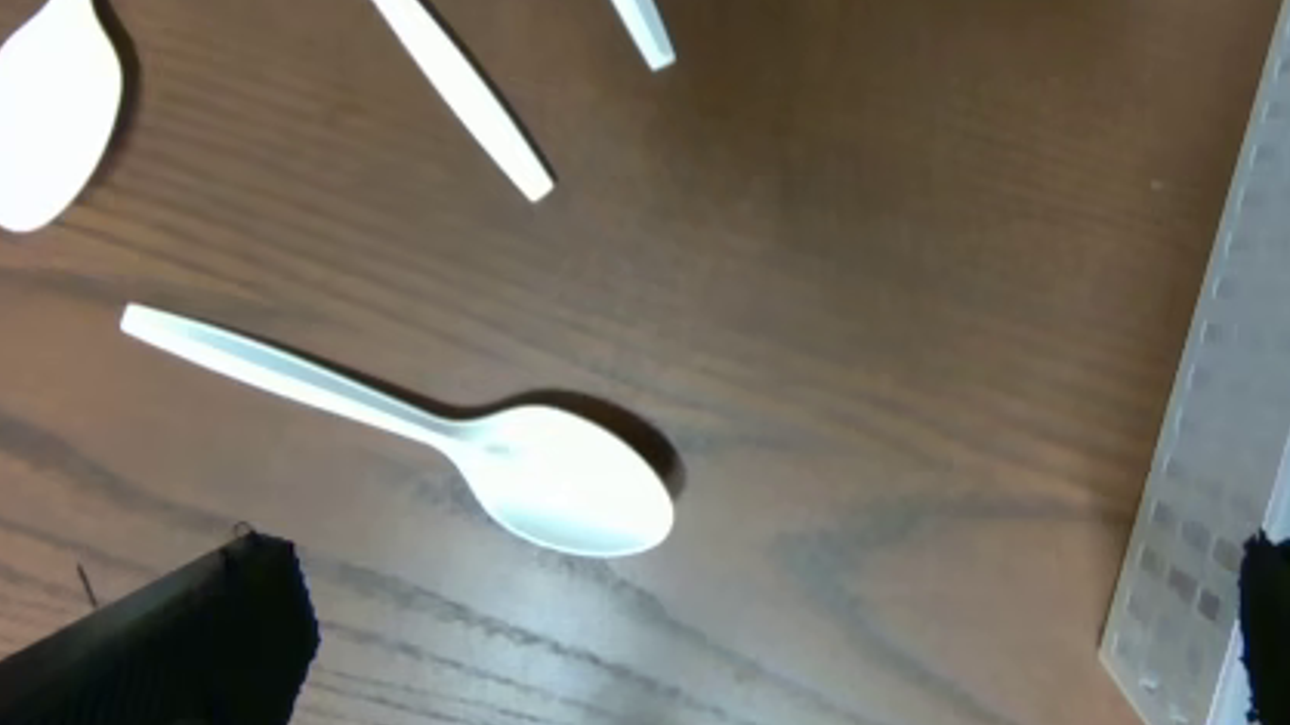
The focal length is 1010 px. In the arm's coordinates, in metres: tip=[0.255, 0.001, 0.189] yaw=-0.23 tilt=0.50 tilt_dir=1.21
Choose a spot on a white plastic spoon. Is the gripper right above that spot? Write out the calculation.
White plastic spoon: at (54, 84)
Going straight down, the gripper lands at: (713, 378)
Gap right in the picture: about -0.187 m
Gap up in the picture: about 0.082 m
Picture right, in the arm's axes = (cos(yaw), sin(yaw)) = (cos(-0.23), sin(-0.23)) = (0.974, -0.228)
Picture up, in the arm's axes = (-sin(yaw), cos(yaw)) = (0.228, 0.974)
Move = gap right * picture right + gap up * picture up = -0.187 * (0.974, -0.228) + 0.082 * (0.228, 0.974) = (-0.163, 0.123) m
New position = tip + move = (0.255, 0.001) + (-0.163, 0.123) = (0.092, 0.124) m
Length of the move = sqrt((-0.163)^2 + 0.123^2) = 0.204 m
Lined up (within 0.02 m)? 0.204 >= 0.02, so no
